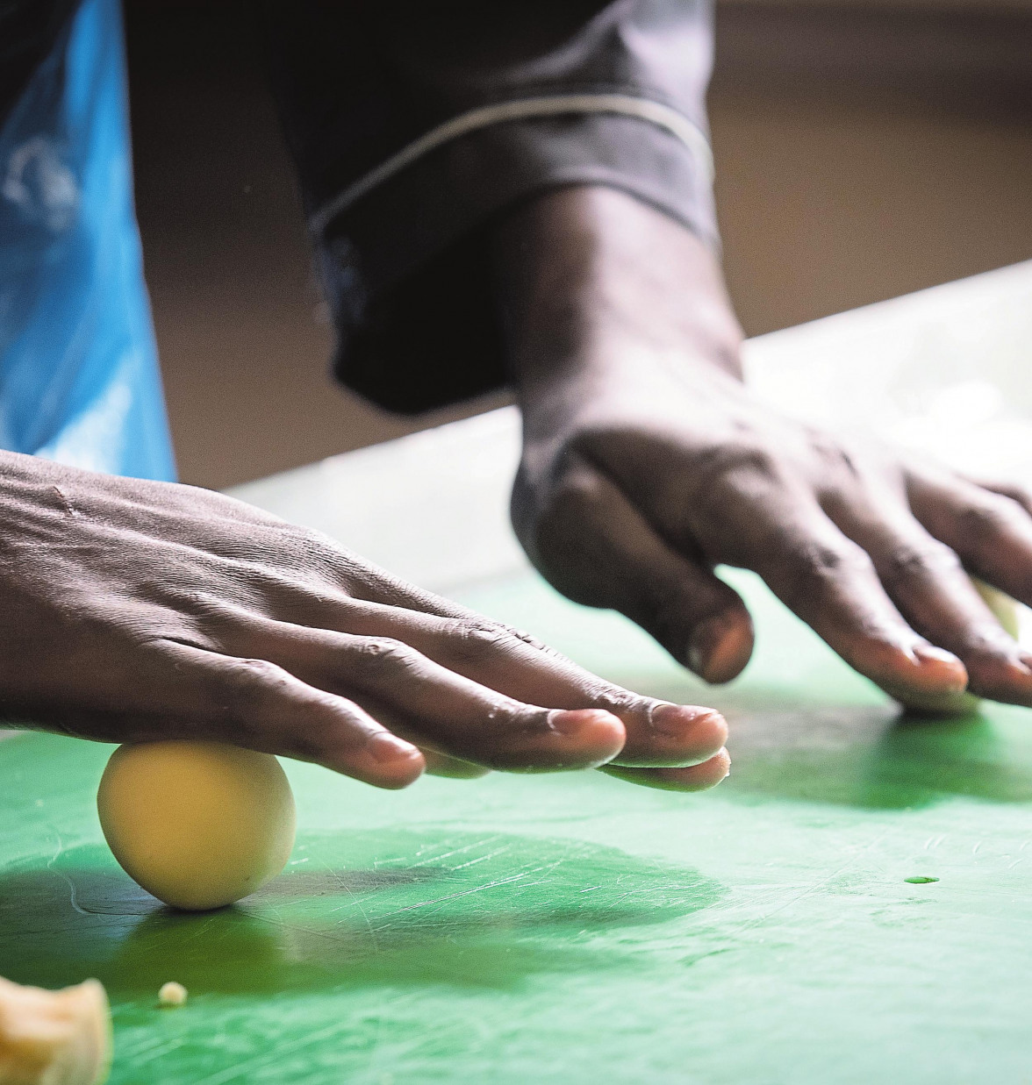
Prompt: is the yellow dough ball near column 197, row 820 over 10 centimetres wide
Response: no

